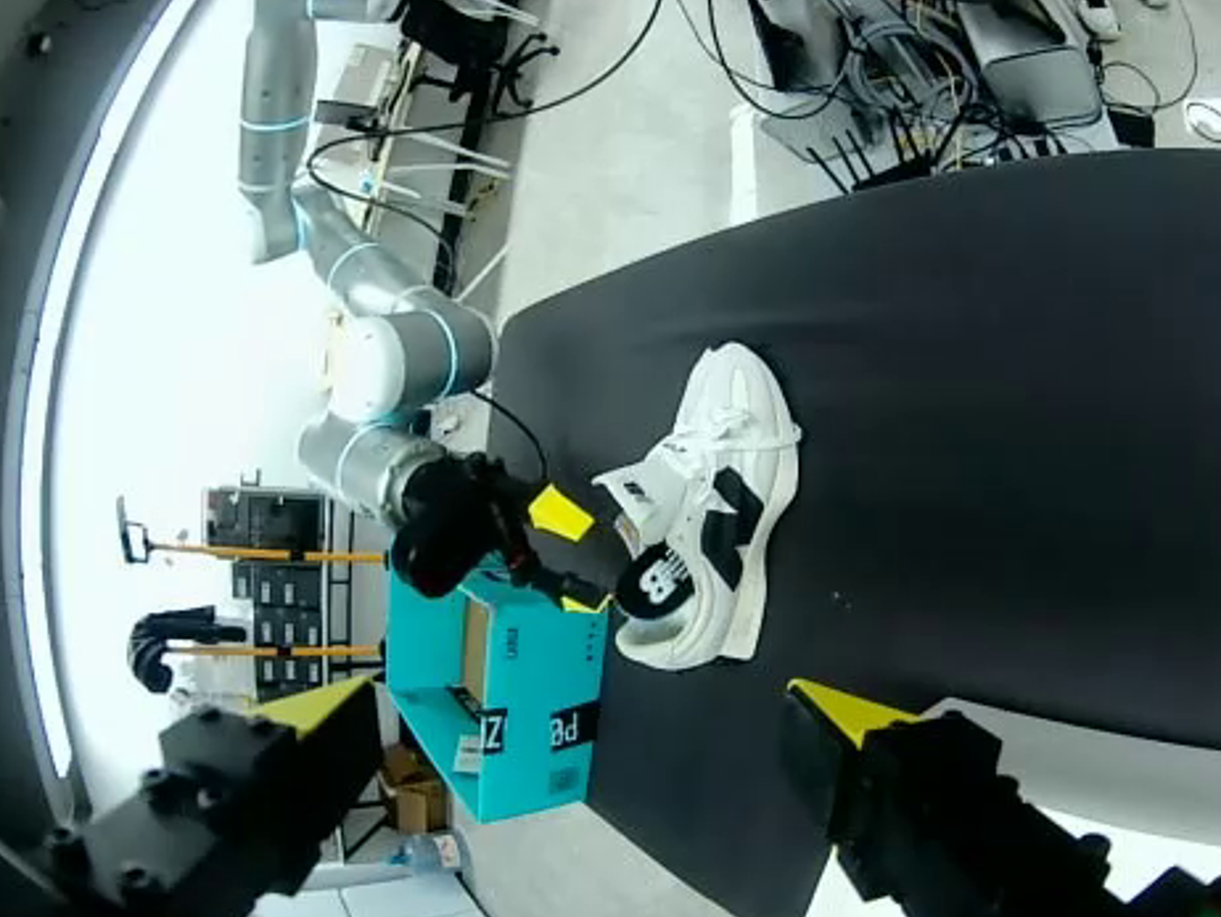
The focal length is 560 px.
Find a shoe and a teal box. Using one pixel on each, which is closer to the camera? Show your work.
Shoe: pixel (709, 492), depth ≈ 42.8 cm
Teal box: pixel (540, 667), depth ≈ 60.3 cm
Depths: 42.8 < 60.3
Answer: shoe
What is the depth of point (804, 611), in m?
0.434
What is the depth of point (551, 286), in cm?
235.7
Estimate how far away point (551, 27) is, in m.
2.582
